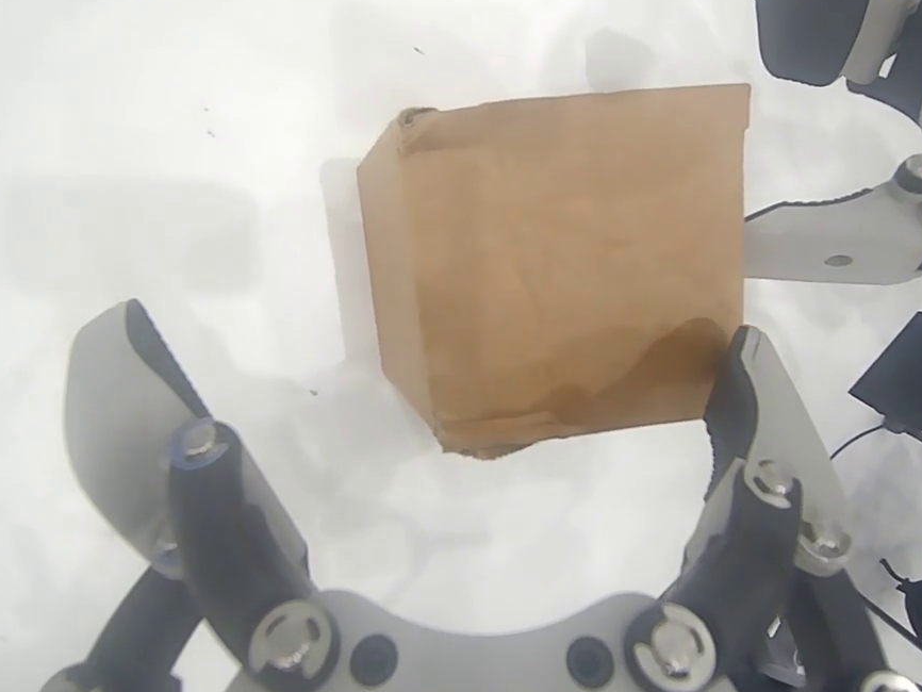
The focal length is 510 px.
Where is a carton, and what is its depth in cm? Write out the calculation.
Location: (548, 270)
Endpoints: (548, 98), (589, 434)
Size in pixels = sqrt((589 - 548)^2 + (434 - 98)^2) = 338 px
Physical size: about 7.6 cm
Depth = focal length * physical size / size in pixels = 510 * 7.6 / 338 = 11.5 cm
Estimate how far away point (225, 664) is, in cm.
18.2
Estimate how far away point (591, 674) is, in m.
0.06
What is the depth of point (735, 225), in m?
0.12
